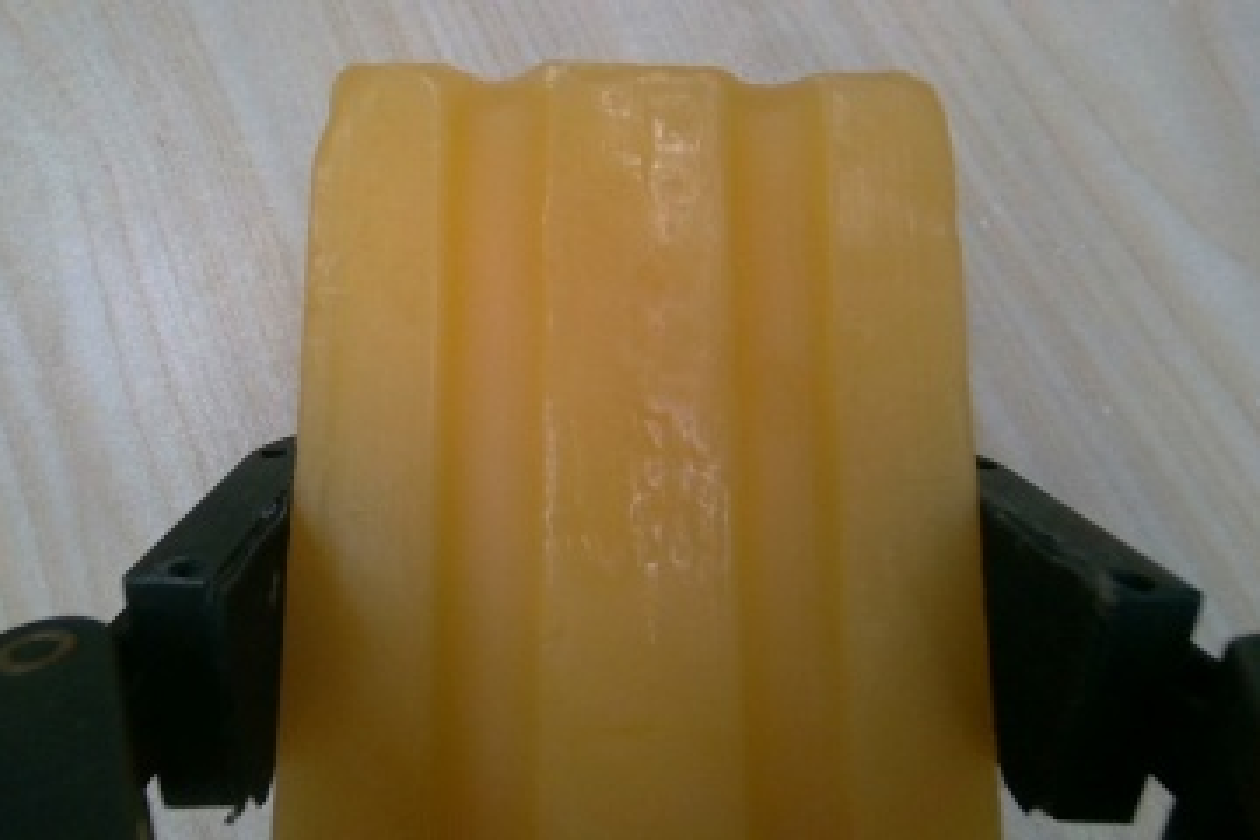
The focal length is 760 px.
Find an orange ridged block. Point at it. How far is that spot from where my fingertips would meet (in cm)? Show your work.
Where the fingertips would meet: at (597, 478), depth ≈ 11.2 cm
Orange ridged block: at (638, 638), depth ≈ 7.1 cm
Ahead = object depth - fingertip depth = 7.1 - 11.2 = -4.1 cm
Right of the fingertips ≈ 0.1 cm
Down from the fingertips ≈ 1.2 cm
Straight-line distance = sqrt(ahead^2 + right^2 + down^2) = sqrt((-4.1)^2 + 0.1^2 + 1.2^2) = 4.3 cm
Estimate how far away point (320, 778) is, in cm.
7.2
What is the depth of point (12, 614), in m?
0.106
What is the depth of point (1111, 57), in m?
0.120
